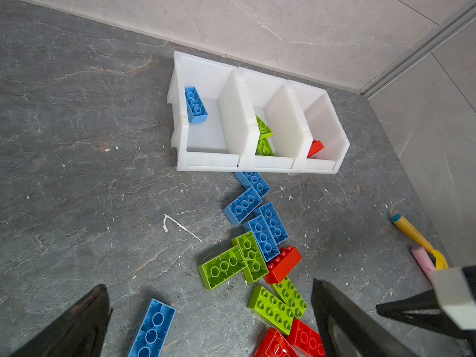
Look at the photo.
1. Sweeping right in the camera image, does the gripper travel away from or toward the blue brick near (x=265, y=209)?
toward
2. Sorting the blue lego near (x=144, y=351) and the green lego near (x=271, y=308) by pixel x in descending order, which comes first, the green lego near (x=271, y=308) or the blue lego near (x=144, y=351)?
the green lego
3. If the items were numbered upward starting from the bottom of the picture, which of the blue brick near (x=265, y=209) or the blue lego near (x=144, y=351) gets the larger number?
the blue brick
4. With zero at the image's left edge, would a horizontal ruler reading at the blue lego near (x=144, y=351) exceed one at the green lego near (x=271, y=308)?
no
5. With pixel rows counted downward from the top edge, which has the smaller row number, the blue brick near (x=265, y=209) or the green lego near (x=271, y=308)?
the blue brick
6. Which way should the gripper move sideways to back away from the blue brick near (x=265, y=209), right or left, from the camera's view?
left
